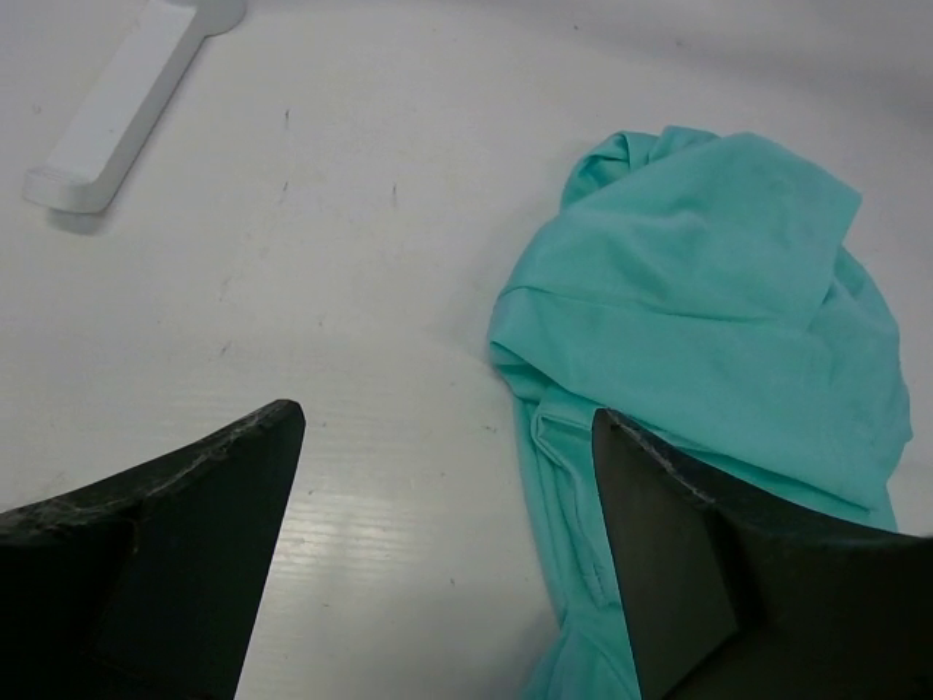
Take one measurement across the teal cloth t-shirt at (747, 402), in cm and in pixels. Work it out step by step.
True size: about 19.9 cm
Endpoints: (517, 428), (904, 386)
Size in the image = sqrt((904 - 517)^2 + (428 - 386)^2) = 389 px
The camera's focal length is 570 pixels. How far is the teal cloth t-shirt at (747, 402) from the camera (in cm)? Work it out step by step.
Distance from the camera = focal length * true size / size in the image = 570 * 19.9 / 389 = 29.2 cm
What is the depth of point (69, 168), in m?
0.301
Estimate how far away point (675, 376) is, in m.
0.281
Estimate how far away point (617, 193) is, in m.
0.301
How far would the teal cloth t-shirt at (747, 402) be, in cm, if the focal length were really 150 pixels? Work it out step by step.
Distance from the camera = focal length * true size / size in the image = 150 * 19.9 / 389 = 7.7 cm
